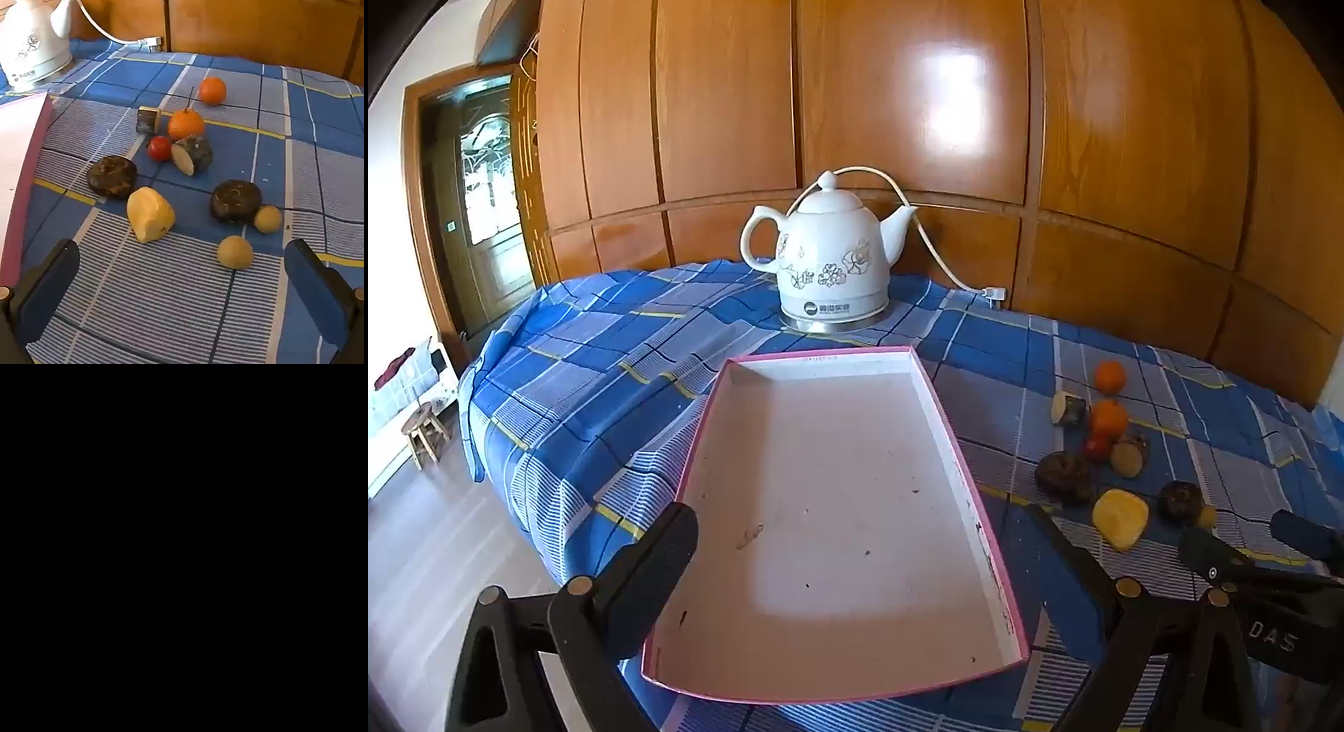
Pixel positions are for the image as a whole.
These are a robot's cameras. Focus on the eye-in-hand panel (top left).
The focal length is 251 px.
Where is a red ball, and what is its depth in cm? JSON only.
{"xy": [158, 148], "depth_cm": 24.9}
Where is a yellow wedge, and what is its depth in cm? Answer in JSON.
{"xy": [150, 215], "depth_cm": 18.3}
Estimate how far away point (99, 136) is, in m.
0.290
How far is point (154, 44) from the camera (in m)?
0.464
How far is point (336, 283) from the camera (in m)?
0.066
